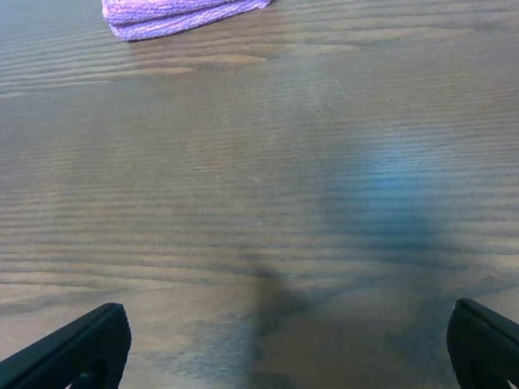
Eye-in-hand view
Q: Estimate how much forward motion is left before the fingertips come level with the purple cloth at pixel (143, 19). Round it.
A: Something like 0.27 meters.
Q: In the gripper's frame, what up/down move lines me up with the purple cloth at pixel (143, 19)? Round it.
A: It's 0.08 meters up.
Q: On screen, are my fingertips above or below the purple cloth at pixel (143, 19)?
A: In the shot, the fingertips are below the purple cloth at pixel (143, 19).
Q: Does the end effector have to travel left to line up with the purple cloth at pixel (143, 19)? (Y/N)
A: Y.
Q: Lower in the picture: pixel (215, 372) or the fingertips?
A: In the picture, pixel (215, 372) appears lower than the fingertips.
